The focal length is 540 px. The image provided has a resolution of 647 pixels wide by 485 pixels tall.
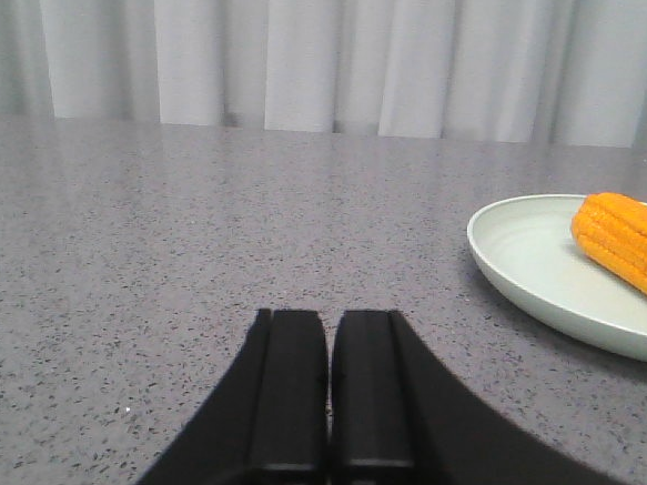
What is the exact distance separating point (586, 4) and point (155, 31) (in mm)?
506

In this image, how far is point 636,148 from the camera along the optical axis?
66.5cm

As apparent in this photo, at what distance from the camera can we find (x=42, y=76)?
2.287 ft

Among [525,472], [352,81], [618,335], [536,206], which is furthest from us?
[352,81]

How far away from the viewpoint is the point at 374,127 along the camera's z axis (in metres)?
0.697

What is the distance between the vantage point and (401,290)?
32.2cm

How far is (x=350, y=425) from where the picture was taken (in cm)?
8.3

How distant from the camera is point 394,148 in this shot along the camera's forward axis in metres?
0.633

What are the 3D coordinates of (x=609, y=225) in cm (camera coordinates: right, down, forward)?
(17.8, -1.0, 33.7)

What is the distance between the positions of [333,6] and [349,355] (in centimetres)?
61.2

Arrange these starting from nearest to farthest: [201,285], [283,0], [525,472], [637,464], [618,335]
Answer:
[525,472] < [637,464] < [618,335] < [201,285] < [283,0]

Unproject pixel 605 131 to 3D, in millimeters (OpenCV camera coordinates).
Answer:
(344, -136, 659)

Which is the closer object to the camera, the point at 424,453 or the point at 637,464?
the point at 424,453

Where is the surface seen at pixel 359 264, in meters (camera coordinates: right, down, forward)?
(0.023, 0.014, 0.351)

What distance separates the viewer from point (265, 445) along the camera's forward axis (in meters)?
0.075

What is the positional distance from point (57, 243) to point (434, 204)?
0.287m

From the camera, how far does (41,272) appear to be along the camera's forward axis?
33.1cm

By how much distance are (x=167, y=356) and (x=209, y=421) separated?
0.191 meters

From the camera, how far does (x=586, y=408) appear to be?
23.3 centimetres

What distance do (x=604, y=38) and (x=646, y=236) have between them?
404mm

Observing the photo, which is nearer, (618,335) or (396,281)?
(618,335)
